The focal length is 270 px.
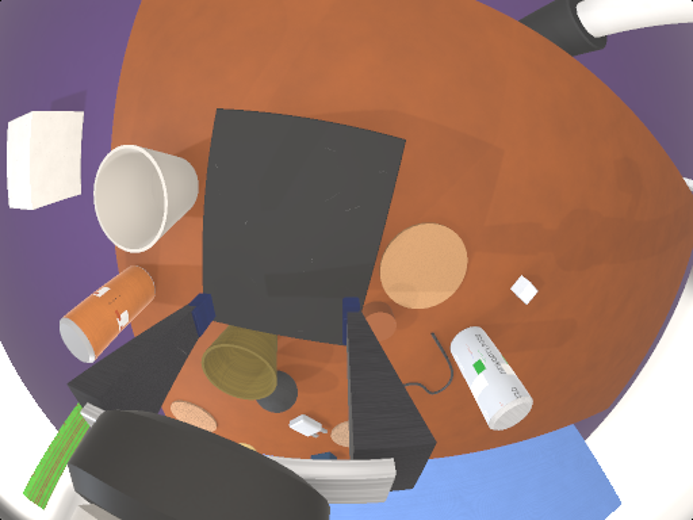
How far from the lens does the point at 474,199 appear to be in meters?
0.257

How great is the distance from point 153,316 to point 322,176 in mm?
312

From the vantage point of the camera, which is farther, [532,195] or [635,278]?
[635,278]

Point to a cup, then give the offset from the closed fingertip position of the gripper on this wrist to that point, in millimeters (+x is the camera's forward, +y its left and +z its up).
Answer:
(241, 364), offset (133, 81, -95)

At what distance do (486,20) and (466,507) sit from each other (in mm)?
973

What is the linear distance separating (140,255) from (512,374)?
0.448 metres

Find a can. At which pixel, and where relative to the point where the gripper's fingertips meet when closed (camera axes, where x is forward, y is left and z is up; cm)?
(106, 313), offset (3.6, 19.5, -2.4)

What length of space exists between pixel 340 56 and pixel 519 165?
21.9 cm

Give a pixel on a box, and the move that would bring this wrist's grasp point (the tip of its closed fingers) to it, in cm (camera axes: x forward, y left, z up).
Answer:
(293, 220), offset (1.0, -0.9, 5.2)

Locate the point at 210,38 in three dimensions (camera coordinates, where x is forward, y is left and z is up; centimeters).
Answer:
(18.1, 13.7, 22.3)

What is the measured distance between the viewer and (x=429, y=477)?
552 millimetres

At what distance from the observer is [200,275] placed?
0.903 ft

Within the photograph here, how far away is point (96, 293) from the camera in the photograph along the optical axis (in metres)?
0.192

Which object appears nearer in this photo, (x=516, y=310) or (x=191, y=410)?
(x=516, y=310)

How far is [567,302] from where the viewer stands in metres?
0.319

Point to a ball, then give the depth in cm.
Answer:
(280, 394), 28.5 cm

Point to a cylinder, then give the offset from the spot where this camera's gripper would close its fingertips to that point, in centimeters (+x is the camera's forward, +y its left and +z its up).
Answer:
(381,318), offset (12.7, -7.8, -3.4)

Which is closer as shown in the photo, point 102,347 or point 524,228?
point 102,347

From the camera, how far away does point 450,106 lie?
8.67 inches

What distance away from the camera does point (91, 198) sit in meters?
0.861

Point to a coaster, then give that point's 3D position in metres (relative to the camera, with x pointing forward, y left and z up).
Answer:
(422,266), at (0.278, -0.081, -0.006)

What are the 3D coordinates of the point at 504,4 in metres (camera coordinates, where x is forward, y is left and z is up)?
(0.631, -0.678, 1.097)

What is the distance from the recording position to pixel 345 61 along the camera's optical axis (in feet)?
0.664
